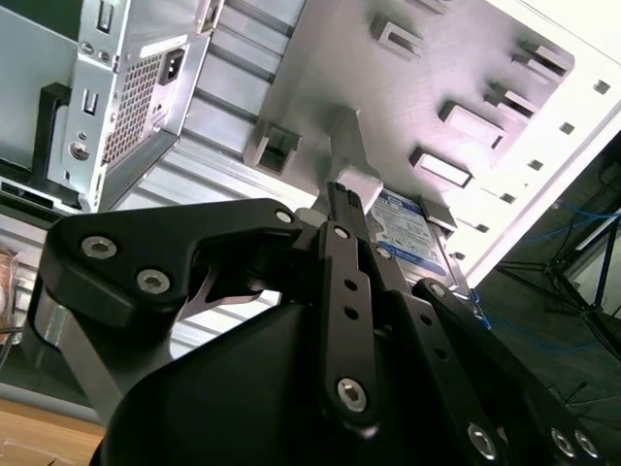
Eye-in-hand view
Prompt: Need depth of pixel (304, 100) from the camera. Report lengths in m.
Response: Maybe 0.333 meters.

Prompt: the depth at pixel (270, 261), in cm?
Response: Roughly 11.3 centimeters from the viewpoint.

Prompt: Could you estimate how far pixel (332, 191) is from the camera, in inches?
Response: It's roughly 6.2 inches from the lens.

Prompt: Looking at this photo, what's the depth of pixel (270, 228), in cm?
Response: It's about 11.0 centimeters away.

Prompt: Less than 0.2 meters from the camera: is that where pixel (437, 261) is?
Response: No

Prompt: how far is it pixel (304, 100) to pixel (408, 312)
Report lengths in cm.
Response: Close to 27.4 centimeters.

